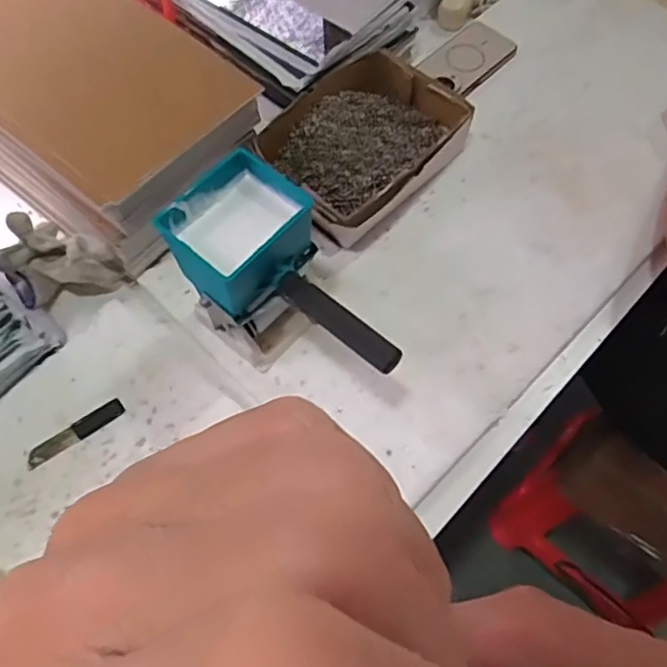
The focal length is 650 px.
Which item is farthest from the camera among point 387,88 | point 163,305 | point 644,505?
point 644,505

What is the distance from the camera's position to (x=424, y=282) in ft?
2.46

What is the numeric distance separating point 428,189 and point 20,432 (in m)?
0.54

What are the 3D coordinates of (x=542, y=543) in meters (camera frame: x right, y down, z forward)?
(0.430, 0.434, 1.323)

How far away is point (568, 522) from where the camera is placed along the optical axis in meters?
1.31

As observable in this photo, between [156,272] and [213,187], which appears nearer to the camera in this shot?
[213,187]

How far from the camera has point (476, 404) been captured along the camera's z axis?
673 mm

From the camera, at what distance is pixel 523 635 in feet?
0.71

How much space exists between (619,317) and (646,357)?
65 mm

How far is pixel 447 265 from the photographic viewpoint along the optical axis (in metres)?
0.76

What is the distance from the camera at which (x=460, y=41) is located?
2.880 ft

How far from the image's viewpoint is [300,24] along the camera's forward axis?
215.2 cm

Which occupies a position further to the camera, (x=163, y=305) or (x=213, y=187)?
(x=163, y=305)

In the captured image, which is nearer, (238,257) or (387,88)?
(238,257)

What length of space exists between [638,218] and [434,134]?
263 millimetres

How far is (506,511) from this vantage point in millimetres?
1370

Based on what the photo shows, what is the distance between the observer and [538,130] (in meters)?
0.83

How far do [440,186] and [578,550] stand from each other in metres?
0.89

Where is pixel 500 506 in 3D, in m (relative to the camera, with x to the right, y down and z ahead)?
(0.357, 0.371, 1.375)

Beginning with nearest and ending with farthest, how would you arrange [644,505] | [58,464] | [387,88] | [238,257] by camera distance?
[238,257] < [58,464] < [387,88] < [644,505]

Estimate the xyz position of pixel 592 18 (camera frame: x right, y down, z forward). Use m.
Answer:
(0.384, -0.467, 0.961)

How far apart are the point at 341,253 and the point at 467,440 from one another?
10.22 inches

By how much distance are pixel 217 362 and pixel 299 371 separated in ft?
0.30
